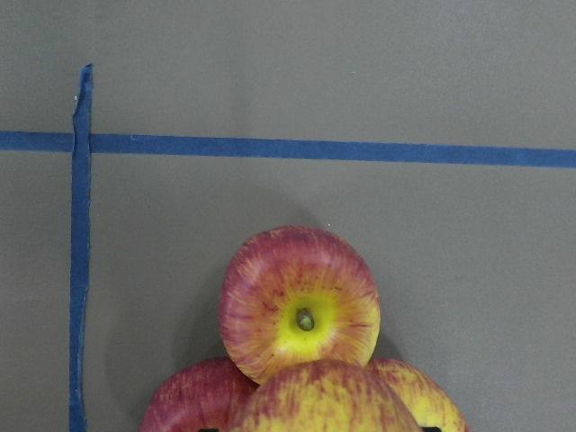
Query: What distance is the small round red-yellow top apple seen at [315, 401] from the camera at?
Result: 128 mm
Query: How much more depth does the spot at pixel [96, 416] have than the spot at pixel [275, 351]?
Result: 56 mm
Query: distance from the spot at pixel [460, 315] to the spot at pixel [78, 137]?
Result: 221 mm
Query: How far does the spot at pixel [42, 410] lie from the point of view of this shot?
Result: 217 mm
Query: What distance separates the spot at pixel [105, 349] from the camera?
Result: 216 mm
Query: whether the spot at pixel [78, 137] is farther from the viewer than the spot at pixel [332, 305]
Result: yes
